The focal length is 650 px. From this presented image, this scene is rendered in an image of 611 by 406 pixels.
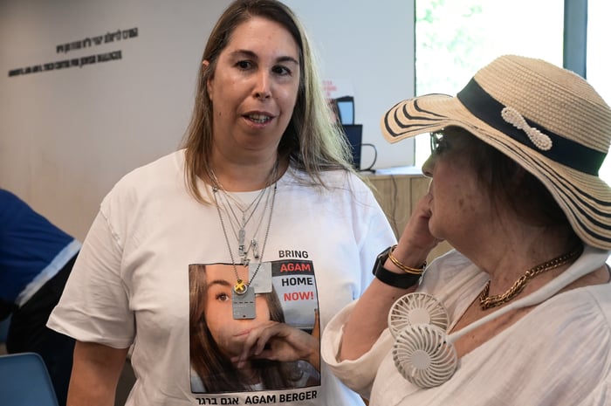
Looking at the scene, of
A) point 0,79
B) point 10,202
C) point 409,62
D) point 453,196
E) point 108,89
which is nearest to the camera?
point 453,196

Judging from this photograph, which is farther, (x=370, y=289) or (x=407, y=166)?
(x=407, y=166)

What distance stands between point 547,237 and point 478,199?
0.13m

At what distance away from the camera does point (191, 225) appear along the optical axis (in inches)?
62.6

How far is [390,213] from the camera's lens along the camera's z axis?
3379 millimetres

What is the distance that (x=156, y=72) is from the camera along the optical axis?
4.70 metres

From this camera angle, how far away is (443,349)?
3.42ft

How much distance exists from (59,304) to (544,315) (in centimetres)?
119

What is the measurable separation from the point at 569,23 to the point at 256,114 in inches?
122

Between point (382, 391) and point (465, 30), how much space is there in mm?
3490

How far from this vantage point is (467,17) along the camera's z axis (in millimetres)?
4184

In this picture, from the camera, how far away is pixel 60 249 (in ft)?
9.32

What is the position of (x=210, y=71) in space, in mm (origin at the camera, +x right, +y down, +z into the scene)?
(-247, -344, 1691)

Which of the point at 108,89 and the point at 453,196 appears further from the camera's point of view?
the point at 108,89

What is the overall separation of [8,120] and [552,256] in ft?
22.8

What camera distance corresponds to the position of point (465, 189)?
3.50ft

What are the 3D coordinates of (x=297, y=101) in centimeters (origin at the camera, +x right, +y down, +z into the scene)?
(-2, -28, 176)

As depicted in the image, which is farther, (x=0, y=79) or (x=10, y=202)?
(x=0, y=79)

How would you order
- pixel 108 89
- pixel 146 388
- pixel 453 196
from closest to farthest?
1. pixel 453 196
2. pixel 146 388
3. pixel 108 89

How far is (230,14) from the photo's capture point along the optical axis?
1.66 m

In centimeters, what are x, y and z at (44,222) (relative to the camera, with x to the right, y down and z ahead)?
(-116, 9, 288)

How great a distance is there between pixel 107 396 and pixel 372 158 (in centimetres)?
279

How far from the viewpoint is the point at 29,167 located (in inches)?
261
